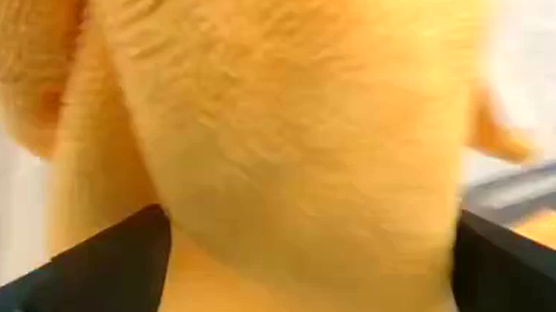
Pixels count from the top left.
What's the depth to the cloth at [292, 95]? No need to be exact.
8cm
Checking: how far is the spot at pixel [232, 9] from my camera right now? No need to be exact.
7cm
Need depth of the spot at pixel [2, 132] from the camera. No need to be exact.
32cm
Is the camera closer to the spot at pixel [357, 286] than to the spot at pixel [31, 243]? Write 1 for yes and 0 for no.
1
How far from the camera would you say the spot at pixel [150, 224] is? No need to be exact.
9cm
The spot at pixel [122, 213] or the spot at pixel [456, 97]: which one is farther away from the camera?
the spot at pixel [122, 213]
